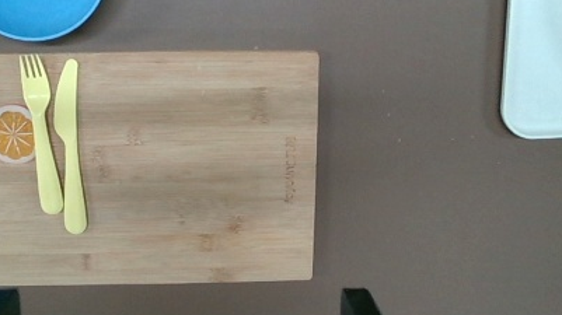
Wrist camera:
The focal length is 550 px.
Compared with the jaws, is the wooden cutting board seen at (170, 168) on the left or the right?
The wooden cutting board seen at (170, 168)? left.

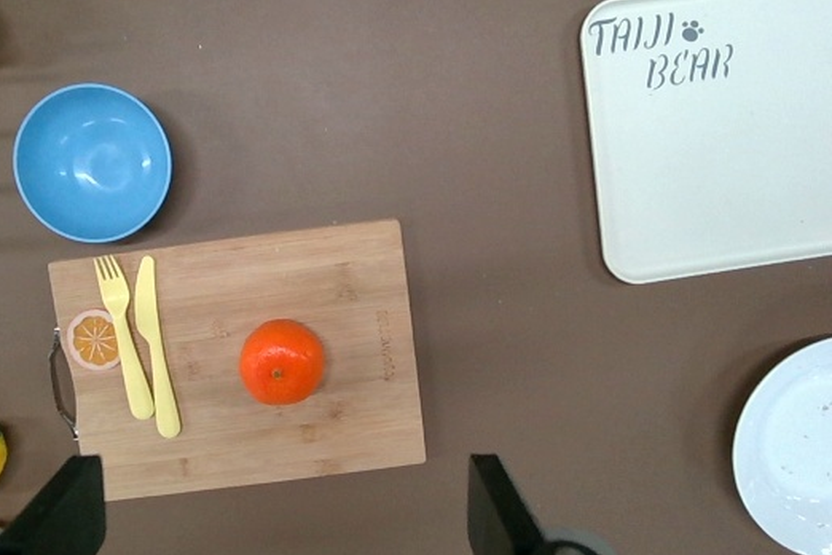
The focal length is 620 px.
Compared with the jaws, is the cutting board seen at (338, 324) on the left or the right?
The cutting board seen at (338, 324)? right.

